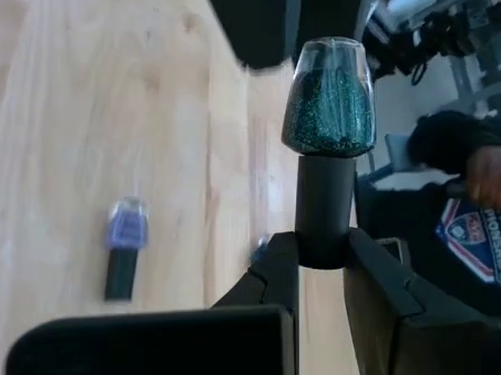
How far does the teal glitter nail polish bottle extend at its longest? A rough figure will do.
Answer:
3 centimeters
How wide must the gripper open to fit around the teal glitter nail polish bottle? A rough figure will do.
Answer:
2 centimeters
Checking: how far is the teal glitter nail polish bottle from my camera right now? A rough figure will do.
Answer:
9 centimeters
